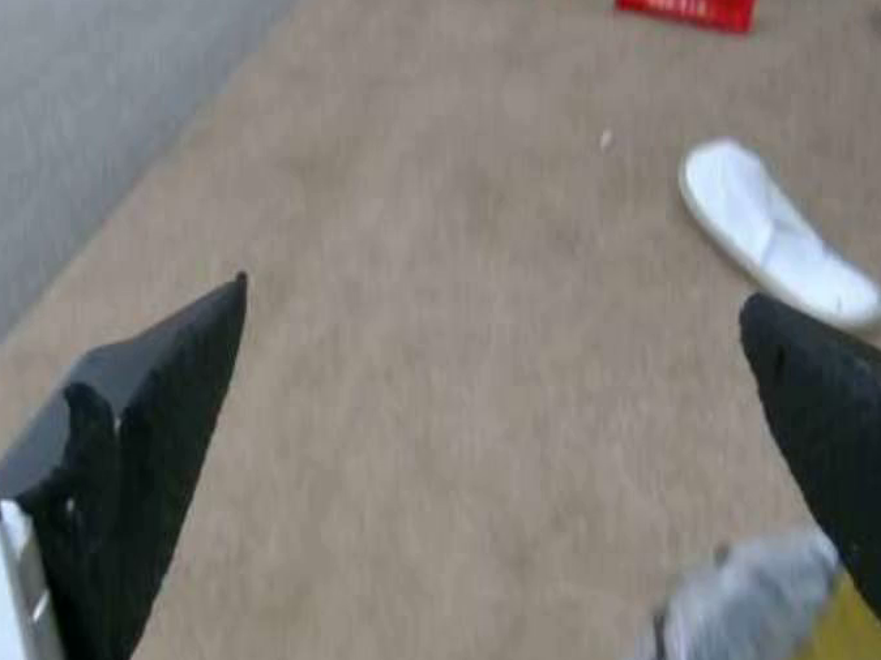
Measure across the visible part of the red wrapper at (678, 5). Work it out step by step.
Real span ≈ 21.5 cm
Opposite edges: (615, 1), (751, 11)
Span in the image = sqrt((751 - 615)^2 + (11 - 1)^2) = 136 px
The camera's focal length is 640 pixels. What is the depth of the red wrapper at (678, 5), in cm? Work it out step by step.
Distance = focal length * real span / span in the image = 640 * 21.5 / 136 = 101.2 cm
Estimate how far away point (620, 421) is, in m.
0.56
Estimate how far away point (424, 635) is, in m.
0.46
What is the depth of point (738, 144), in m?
0.80
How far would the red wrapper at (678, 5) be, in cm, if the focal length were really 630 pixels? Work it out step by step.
Distance = focal length * real span / span in the image = 630 * 21.5 / 136 = 99.6 cm
